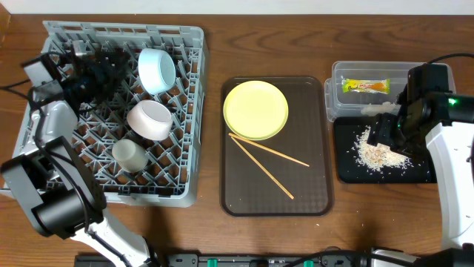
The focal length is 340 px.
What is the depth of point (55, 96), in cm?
65.9
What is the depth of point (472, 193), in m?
0.429
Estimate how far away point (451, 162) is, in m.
0.457
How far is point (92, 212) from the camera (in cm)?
50.3
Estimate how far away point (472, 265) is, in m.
0.386
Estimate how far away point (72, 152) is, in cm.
50.4
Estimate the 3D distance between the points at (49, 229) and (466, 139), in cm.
60.2
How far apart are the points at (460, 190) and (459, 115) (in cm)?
11.5
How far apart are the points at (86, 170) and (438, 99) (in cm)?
54.0
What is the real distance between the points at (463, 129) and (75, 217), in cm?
56.9
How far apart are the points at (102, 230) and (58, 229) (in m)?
0.070
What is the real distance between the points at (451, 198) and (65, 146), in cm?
53.4
